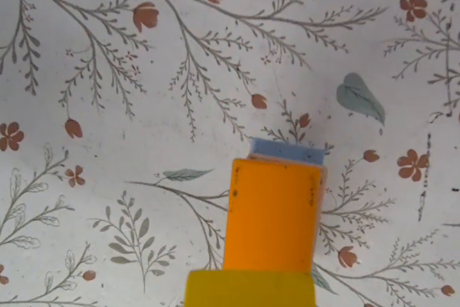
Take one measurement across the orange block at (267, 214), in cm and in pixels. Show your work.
Physical span: about 2.9 cm
Edge pixels: (228, 210), (317, 220)
Span in pixels = sqrt((317 - 228)^2 + (220 - 210)^2) = 90 px
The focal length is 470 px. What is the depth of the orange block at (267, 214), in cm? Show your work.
Depth = focal length * physical span / span in pixels = 470 * 2.9 / 90 = 15.1 cm
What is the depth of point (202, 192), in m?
0.272
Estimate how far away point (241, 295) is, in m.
0.106
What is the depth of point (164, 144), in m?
0.273
